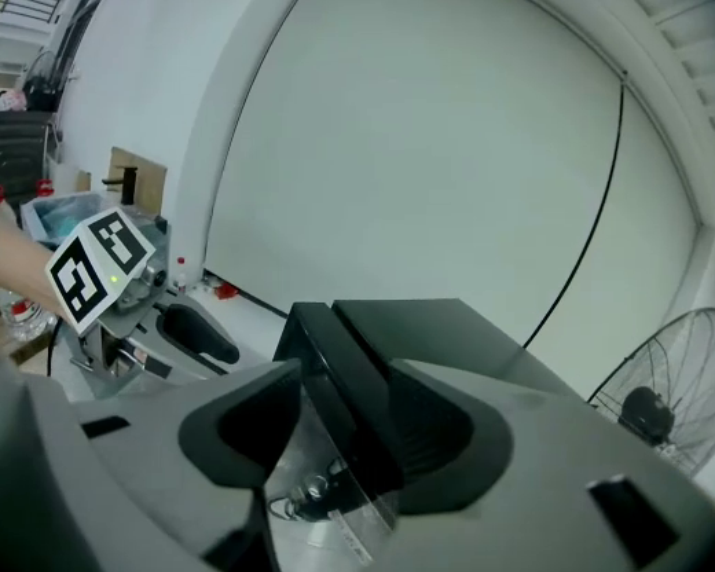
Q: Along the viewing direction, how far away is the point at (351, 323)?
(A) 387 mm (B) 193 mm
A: B
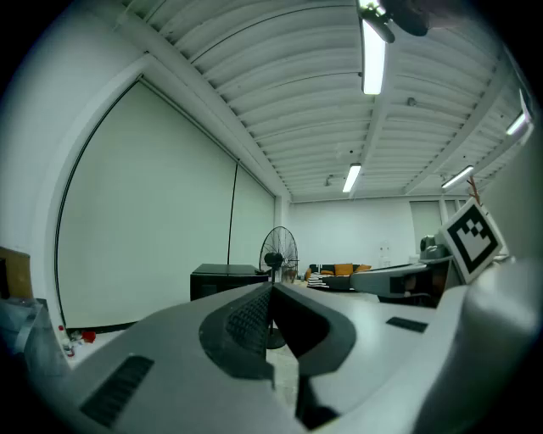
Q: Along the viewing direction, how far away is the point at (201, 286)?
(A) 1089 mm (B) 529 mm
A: B
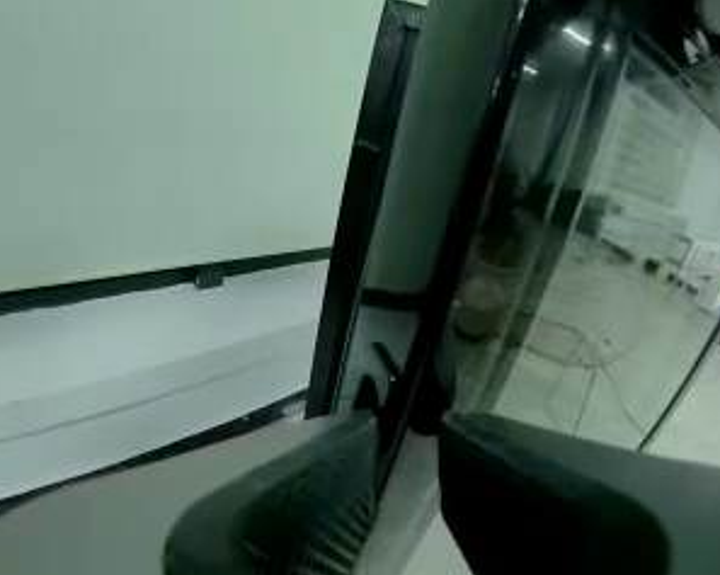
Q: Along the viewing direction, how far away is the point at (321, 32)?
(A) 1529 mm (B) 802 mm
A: B
